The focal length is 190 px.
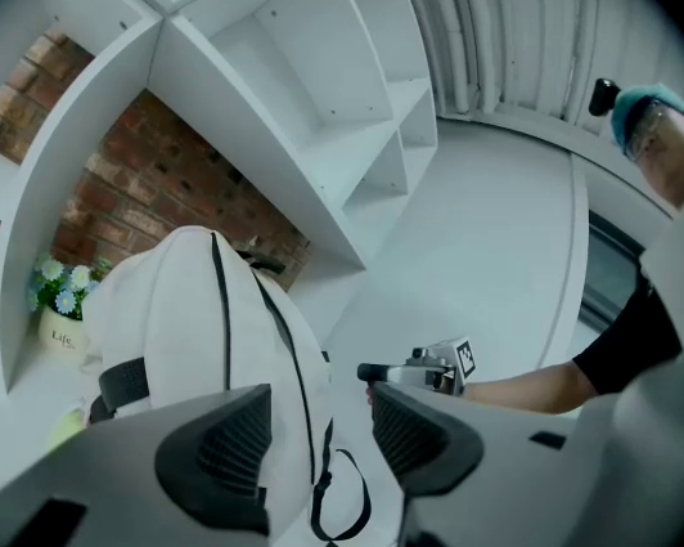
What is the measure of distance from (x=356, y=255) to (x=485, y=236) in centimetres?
72.4

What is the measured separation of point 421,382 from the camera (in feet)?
0.739

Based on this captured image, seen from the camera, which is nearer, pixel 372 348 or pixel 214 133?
pixel 214 133

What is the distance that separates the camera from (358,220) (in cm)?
71.5

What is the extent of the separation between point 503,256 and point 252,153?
3.378 ft

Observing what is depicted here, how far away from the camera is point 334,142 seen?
47.9cm

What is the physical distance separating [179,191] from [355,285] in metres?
0.572

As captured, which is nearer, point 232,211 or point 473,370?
point 473,370

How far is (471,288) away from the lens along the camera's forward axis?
0.783 m

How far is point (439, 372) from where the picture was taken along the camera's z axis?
9.50 inches

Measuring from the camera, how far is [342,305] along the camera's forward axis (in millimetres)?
631

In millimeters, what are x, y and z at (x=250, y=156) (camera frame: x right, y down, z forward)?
(-172, -230, 324)

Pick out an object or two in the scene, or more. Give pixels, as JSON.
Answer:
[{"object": "flower pot", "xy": [62, 328]}]

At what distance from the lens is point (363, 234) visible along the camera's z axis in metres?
0.684

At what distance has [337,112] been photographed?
49.5cm

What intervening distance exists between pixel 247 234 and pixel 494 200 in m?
1.195

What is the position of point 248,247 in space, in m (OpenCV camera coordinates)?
(-0.305, -0.089, 0.597)

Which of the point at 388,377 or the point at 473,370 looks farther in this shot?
the point at 473,370
